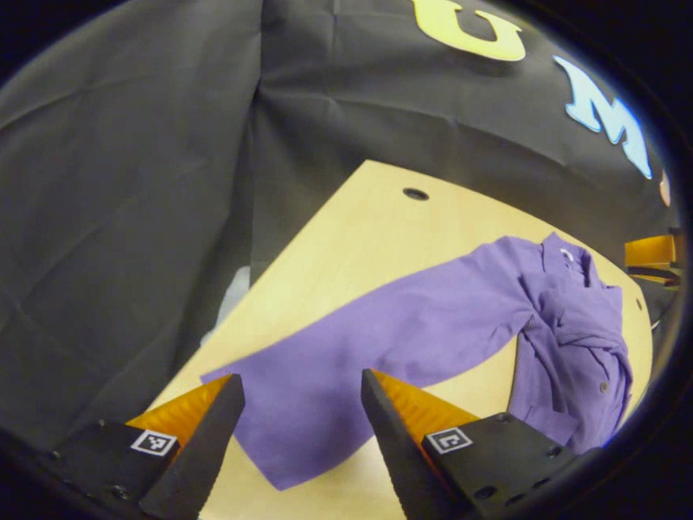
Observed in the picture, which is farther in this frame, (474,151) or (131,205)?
(474,151)

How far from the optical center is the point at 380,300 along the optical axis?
286 mm

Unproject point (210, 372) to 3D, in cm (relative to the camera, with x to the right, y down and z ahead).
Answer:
(-12.1, 12.0, 18.7)

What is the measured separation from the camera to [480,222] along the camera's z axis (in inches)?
19.16

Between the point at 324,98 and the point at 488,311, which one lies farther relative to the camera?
the point at 324,98

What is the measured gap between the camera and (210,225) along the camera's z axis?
75.5 centimetres

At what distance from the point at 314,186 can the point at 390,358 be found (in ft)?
2.515

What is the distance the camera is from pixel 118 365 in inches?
17.49

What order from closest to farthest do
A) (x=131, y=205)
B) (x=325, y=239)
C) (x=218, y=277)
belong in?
(x=325, y=239), (x=131, y=205), (x=218, y=277)

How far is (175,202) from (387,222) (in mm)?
578

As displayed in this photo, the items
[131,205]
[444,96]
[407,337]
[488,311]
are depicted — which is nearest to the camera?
[407,337]

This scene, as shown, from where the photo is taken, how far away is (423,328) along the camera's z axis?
25.6 cm

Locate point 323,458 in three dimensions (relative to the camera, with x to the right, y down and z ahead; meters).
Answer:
(-0.009, 0.179, 0.142)

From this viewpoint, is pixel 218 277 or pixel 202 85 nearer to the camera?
pixel 202 85

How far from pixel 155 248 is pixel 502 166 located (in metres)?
0.995

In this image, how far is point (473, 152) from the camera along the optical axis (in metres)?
0.575

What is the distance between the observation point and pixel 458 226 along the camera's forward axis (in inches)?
17.96

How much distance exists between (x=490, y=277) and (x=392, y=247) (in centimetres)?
15.9

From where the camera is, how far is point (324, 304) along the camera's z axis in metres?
0.275

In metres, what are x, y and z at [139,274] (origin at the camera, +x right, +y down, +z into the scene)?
(-0.550, 0.042, 0.512)

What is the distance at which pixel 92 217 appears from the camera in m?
0.334

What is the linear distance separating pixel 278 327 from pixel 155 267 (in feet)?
1.875

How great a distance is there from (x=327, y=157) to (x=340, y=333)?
2.323ft
